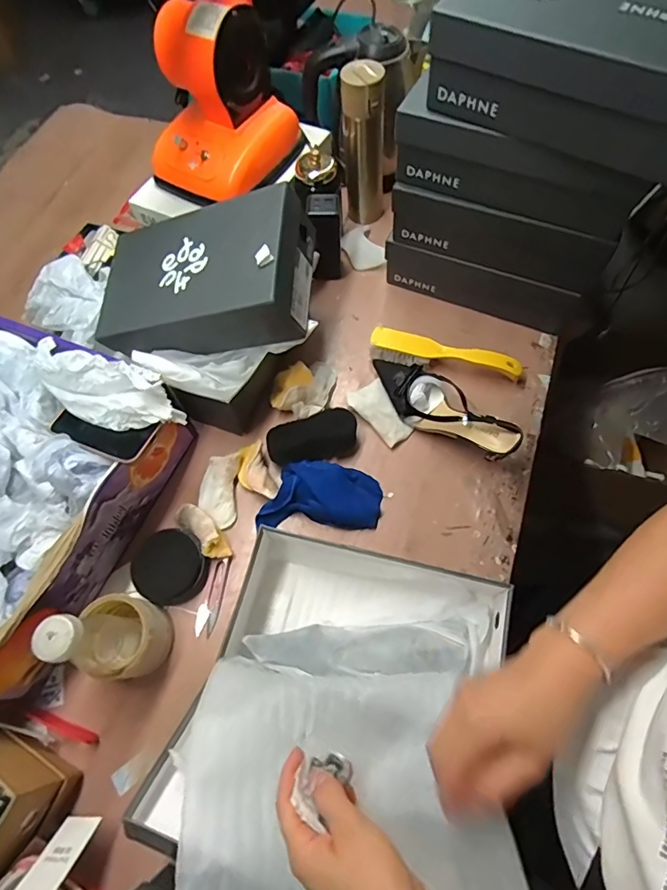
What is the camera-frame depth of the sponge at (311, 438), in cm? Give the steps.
Edge pixels: (265, 443), (357, 429)
Real size parallel to the image plane ~ 13.3 cm
Size in pixels = sqrt((357 - 265)**2 + (443 - 429)**2) = 93 px
Focal length ~ 480 px
Depth = focal length * real size / size in pixels = 480 * 13.3 / 93 = 68.6 cm
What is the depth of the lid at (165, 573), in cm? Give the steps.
Edge pixels: (169, 528), (168, 607)
Real size parallel to the image plane ~ 10.3 cm
Size in pixels = sqrt((169 - 168)**2 + (607 - 528)**2) = 79 px
Depth = focal length * real size / size in pixels = 480 * 10.3 / 79 = 62.6 cm
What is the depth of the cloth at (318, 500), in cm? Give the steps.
Edge pixels: (258, 512), (381, 514)
Real size parallel to the image plane ~ 16.6 cm
Size in pixels = sqrt((381 - 258)**2 + (514 - 512)**2) = 123 px
Depth = focal length * real size / size in pixels = 480 * 16.6 / 123 = 64.8 cm
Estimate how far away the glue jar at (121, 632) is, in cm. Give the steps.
Edge pixels: (76, 647), (172, 647)
Real size parallel to the image plane ~ 11.2 cm
Size in pixels = 172 - 76 = 96 px
Depth = focal length * real size / size in pixels = 480 * 11.2 / 96 = 56.0 cm
